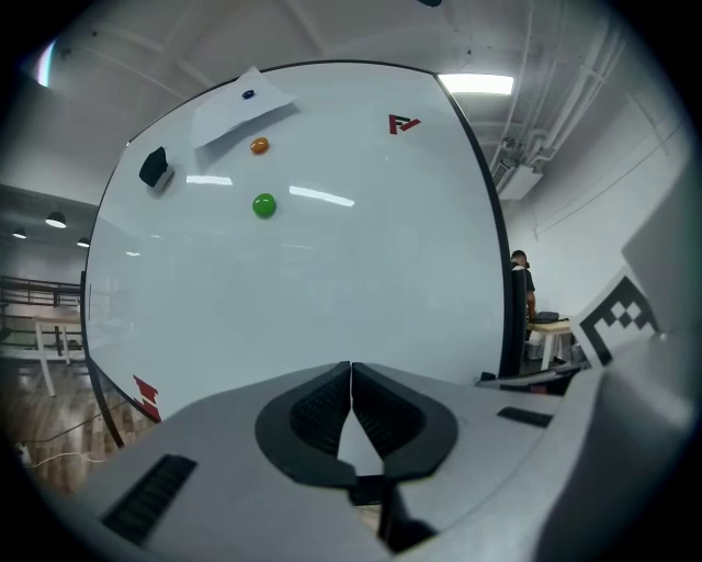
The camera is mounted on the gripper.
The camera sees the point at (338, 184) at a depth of 19.6 cm.
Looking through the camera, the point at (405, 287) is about 18.7 cm away.
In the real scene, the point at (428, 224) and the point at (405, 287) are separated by 8.8 cm, point to point.
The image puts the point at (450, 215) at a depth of 19.7 cm.
